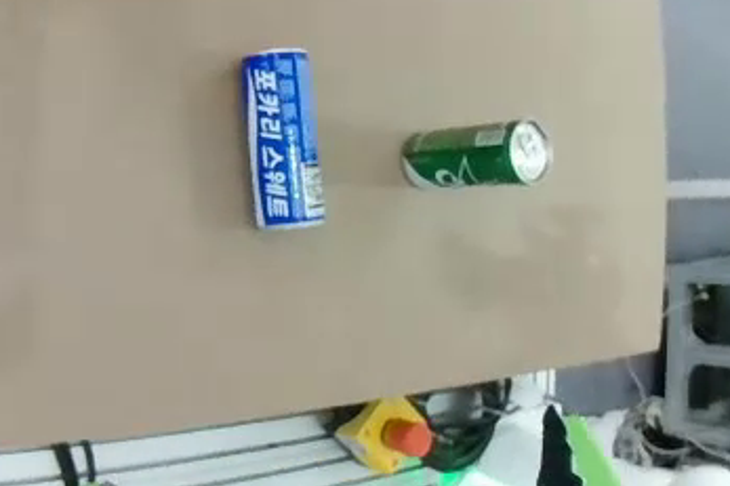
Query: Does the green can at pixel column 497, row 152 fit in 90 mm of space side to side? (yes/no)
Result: yes
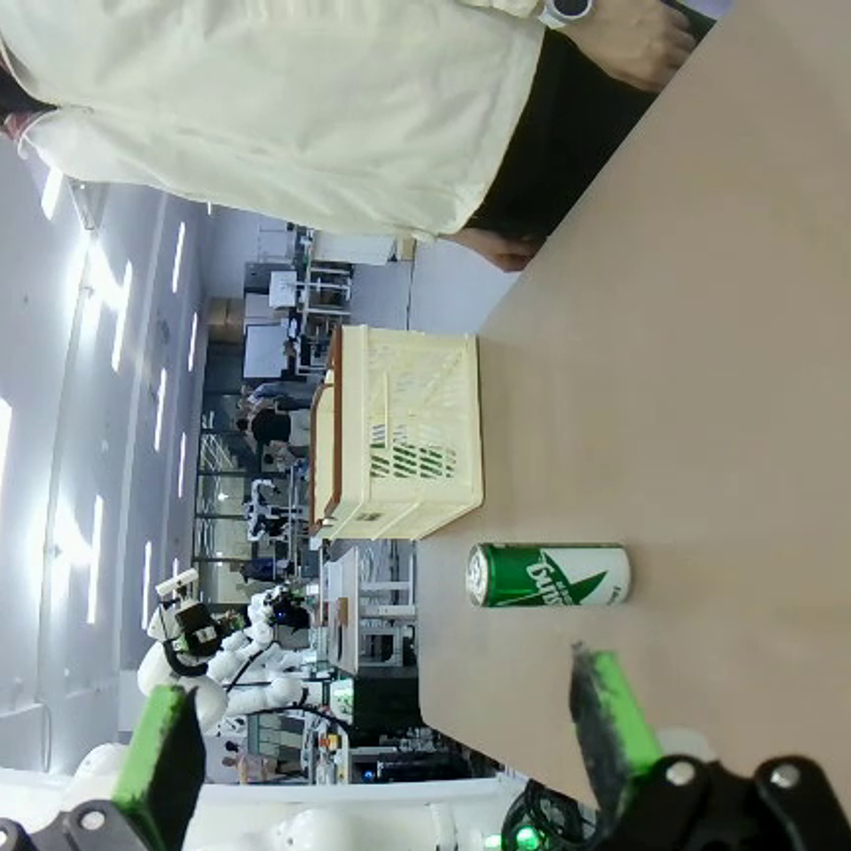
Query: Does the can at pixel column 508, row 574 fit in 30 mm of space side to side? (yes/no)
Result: no
